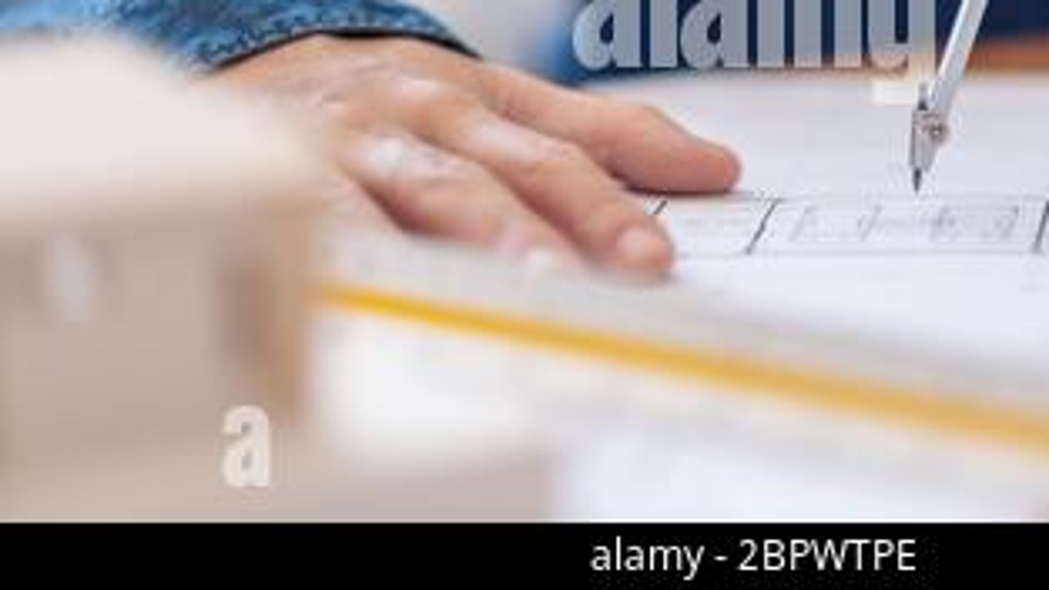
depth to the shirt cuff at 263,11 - 107.3 cm
